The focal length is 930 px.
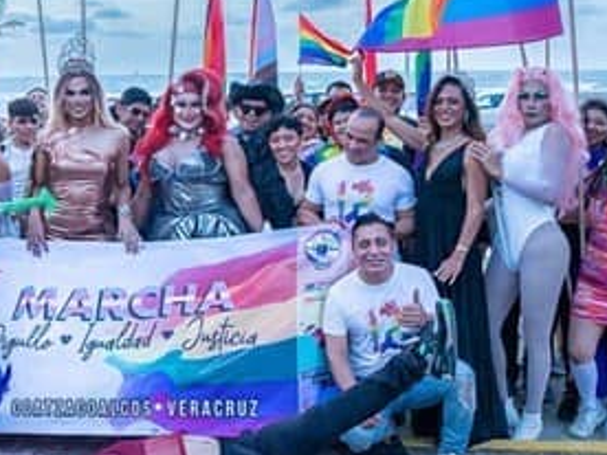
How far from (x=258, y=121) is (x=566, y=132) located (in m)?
2.00

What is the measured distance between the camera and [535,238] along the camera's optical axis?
5426 mm

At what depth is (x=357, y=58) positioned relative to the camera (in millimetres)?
6245

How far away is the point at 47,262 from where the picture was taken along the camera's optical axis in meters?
5.50

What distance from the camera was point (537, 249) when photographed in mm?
5434

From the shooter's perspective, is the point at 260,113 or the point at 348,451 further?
the point at 260,113

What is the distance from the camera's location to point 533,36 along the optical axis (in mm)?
5873

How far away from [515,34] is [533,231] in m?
1.29

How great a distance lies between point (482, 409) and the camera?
552 cm

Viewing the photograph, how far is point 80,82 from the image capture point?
17.6ft

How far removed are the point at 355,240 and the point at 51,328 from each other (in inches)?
73.9

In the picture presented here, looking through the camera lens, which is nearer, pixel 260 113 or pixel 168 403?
pixel 168 403

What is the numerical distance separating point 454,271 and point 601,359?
4.50ft

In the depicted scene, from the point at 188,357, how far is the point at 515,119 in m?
2.28

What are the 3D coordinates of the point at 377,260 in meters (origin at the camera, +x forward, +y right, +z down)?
(4.95, 0.37, 0.17)

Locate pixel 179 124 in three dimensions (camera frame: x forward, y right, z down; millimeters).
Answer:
(5394, -725, -604)

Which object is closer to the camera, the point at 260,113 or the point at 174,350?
the point at 174,350

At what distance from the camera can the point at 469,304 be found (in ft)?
18.0

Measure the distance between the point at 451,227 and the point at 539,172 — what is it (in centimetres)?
55

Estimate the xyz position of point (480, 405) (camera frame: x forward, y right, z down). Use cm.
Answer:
(552, 98, 100)

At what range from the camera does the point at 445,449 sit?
5.16 metres
